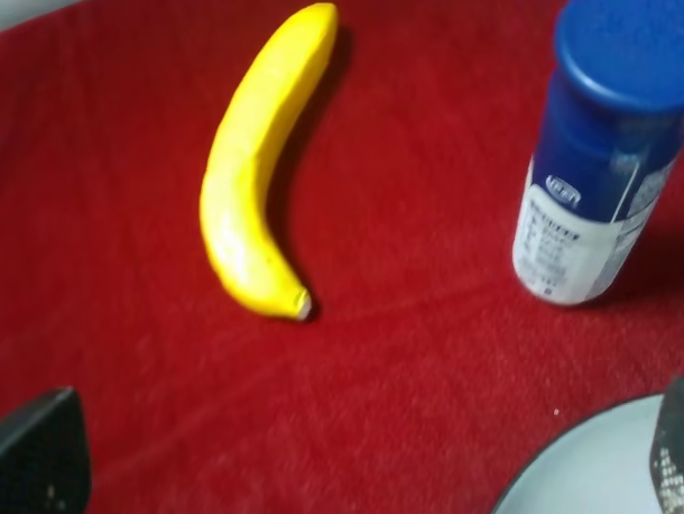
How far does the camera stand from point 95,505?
0.334 m

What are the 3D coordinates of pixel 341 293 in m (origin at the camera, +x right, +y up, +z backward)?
(0.000, -0.019, -0.358)

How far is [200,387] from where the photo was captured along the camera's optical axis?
13.75 inches

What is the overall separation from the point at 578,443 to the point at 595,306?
7.2 cm

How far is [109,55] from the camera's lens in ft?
1.462

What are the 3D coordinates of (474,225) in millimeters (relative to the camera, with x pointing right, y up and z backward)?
(71, 17, -362)

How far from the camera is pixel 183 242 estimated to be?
15.10 inches

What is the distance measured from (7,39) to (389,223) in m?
0.298

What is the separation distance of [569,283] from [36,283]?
0.285 m

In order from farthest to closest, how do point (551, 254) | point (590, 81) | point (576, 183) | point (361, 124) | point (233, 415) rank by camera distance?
point (361, 124) → point (233, 415) → point (551, 254) → point (576, 183) → point (590, 81)

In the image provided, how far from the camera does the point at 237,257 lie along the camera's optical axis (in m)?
0.340

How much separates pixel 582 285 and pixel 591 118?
122 mm

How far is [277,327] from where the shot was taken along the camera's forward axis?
356 millimetres

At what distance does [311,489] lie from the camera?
1.056ft

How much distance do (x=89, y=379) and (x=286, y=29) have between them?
0.726 ft

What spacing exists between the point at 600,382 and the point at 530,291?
0.052 m

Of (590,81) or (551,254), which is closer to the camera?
(590,81)

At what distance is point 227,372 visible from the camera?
350mm

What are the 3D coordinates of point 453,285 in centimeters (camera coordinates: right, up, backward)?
(5.7, -1.5, -35.0)

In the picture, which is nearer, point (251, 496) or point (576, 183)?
point (576, 183)

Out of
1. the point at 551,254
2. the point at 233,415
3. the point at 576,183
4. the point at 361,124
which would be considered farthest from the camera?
the point at 361,124

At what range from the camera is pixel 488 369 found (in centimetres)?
33.1

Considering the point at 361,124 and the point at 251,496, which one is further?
the point at 361,124
